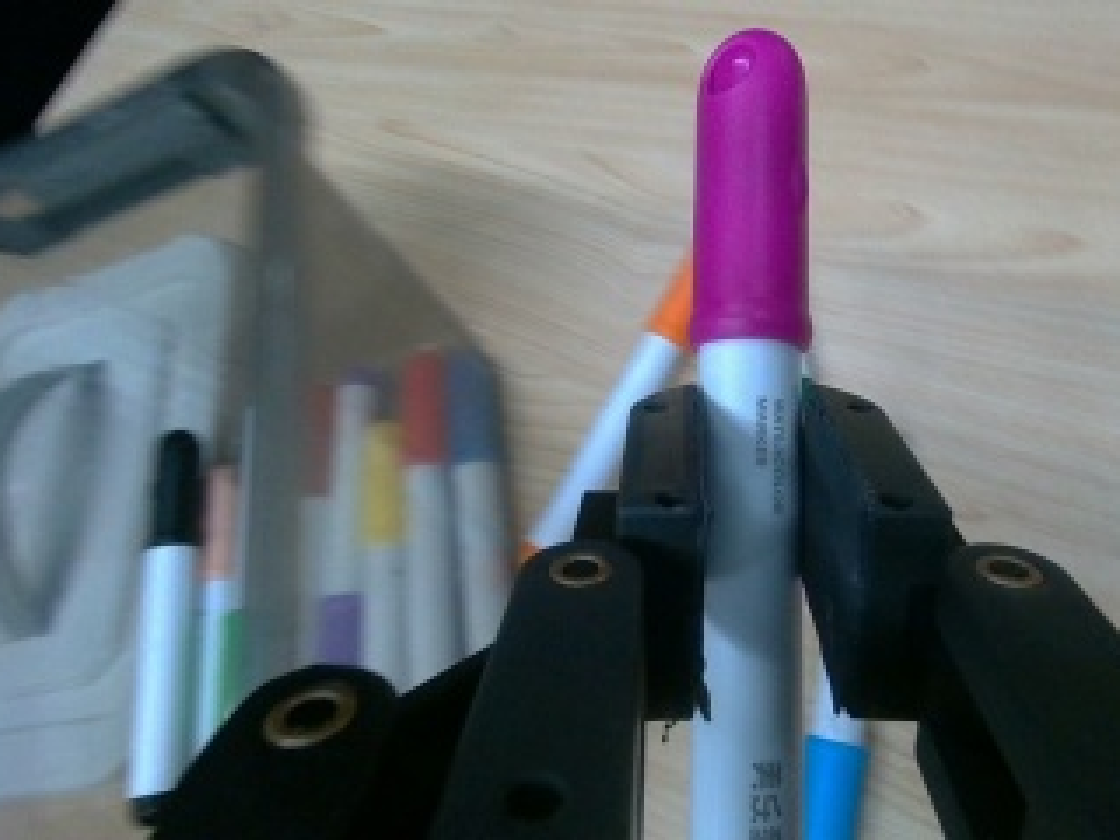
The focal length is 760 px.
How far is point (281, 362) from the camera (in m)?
0.153
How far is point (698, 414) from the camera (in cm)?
9.7
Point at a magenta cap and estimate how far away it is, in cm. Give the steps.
Location: (747, 194)
Opposite edges: (694, 189), (806, 189)
Size in the image = 806 - 694 = 112 px
Actual size ≈ 1.6 cm
Depth = focal length × actual size / size in the image = 760 × 1.6 / 112 = 10.9 cm
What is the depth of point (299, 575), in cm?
14.3
